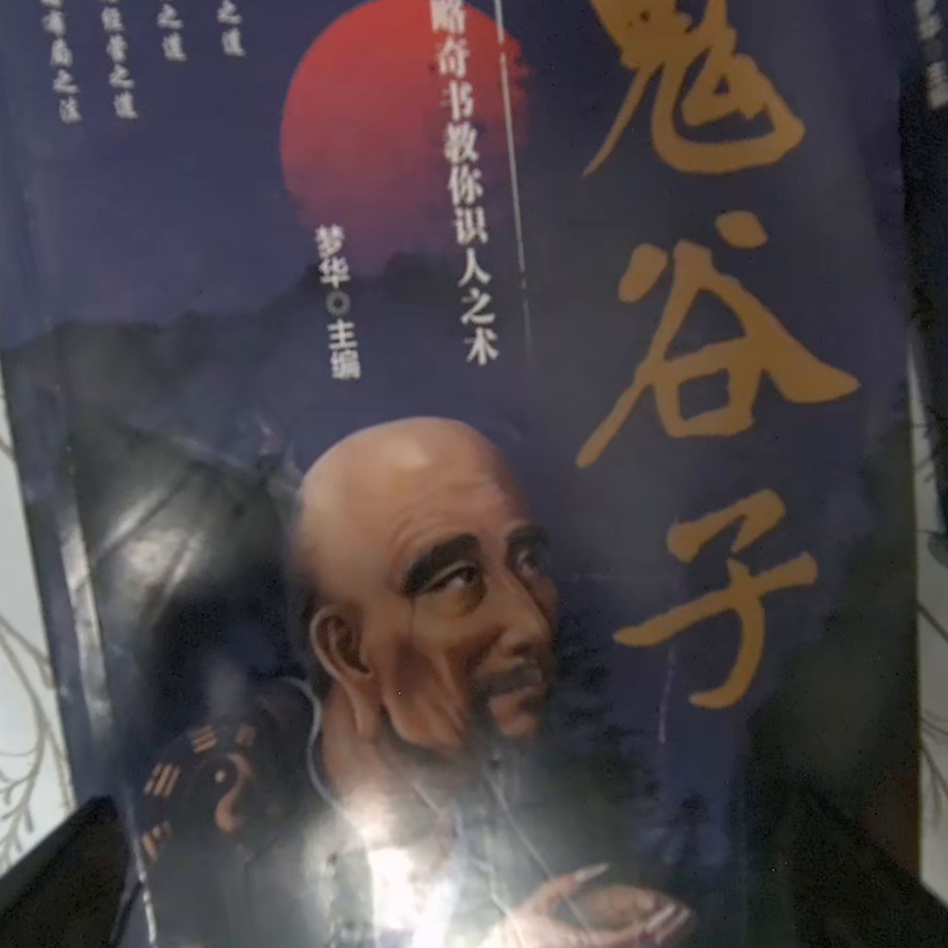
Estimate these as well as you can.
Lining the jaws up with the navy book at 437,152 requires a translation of 0 centimetres to the left and 8 centimetres up.
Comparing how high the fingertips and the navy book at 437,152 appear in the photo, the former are lower.
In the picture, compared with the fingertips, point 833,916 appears lower.
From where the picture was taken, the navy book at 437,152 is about 10 centimetres away.
